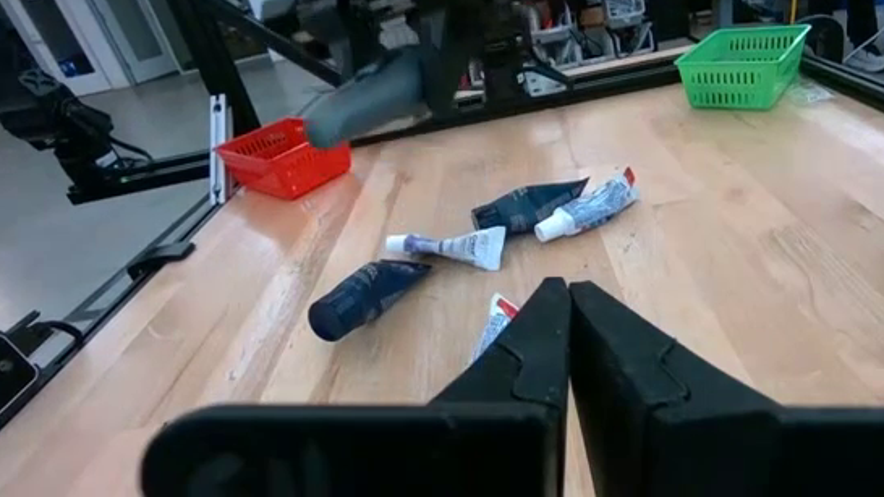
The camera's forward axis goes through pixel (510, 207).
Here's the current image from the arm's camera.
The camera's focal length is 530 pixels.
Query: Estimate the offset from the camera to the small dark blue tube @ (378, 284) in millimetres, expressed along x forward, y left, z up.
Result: (364, 93, -52)
